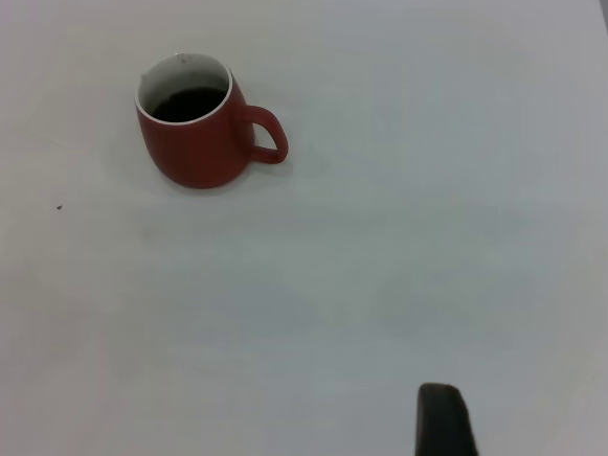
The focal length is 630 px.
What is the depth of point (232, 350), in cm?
50.0
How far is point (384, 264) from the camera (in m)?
0.54
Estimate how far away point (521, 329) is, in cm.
50.6
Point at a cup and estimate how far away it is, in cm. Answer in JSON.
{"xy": [200, 133], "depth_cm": 51.3}
